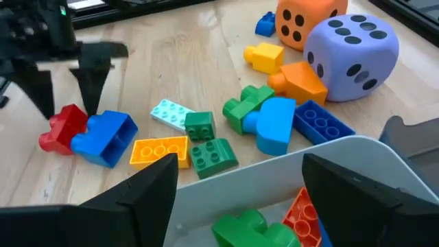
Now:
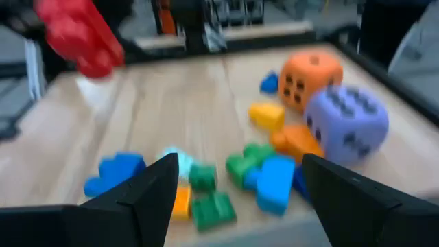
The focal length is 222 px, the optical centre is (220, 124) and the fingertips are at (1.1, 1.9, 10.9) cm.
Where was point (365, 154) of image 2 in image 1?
[372, 88]
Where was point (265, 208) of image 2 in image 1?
[266, 151]
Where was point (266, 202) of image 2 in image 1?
[267, 145]
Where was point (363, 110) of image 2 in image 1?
[370, 36]
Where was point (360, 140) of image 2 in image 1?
[366, 72]
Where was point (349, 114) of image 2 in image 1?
[354, 43]
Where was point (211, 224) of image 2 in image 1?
[212, 170]
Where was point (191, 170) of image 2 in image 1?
[186, 119]
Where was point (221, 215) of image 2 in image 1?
[222, 160]
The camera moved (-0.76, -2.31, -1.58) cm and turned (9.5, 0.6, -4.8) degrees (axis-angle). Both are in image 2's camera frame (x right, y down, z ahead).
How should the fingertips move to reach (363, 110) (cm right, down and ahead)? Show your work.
Same point in image 1: (370, 36)
Lens distortion: small
With the camera's turn undone = (370, 36) rotated by (-9.5, -0.6, 4.8) degrees = (365, 89)
Disparity in y = 89 - 110 = -21 px
Pixels from centre = 89 - 124 = -35 px
Depth = (focal length * move down - pixels from centre * move ahead) / disparity = (222 * (-2.31) - (-35) * (-1.58)) / (-21) = (-512.82 - 55.3) / (-21) = -568.12 / (-21) = 27.1 cm
Right of the camera = (x - centre x) * depth / focal length = (363 - 220) * 27.1 / 222 = 17.5 cm
Down from the camera = (y - centre y) * depth / focal length = (110 - 124) * 27.1 / 222 = -1.7 cm
From the fingertips = (right, down, depth) - fingertips = (17.5, -1.7, 27.1) - (1.1, 1.9, 10.9) = (16.4, -3.6, 16.2) cm
Is that point where the fingertips would close? no
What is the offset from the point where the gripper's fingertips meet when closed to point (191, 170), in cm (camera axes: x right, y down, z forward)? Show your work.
Same point in image 1: (186, 119)
Lens distortion: small
With the camera's turn undone = (186, 119) rotated by (-9.5, -0.6, 4.8) degrees = (182, 153)
Disparity in y = 153 - 170 = -17 px
Pixels from centre = 153 - 124 = 29 px
Depth = (focal length * move down - pixels from centre * move ahead) / disparity = (222 * (-2.31) - 29 * (-1.58)) / (-17) = (-512.82 - (-45.82)) / (-17) = -467 / (-17) = 27.5 cm
Right of the camera = (x - centre x) * depth / focal length = (191 - 220) * 27.5 / 222 = -3.6 cm
Down from the camera = (y - centre y) * depth / focal length = (170 - 124) * 27.5 / 222 = 5.7 cm
From the fingertips = (right, down, depth) - fingertips = (-3.6, 5.7, 27.5) - (1.1, 1.9, 10.9) = (-4.7, 3.8, 16.6) cm
Is that point where the fingertips would close? no
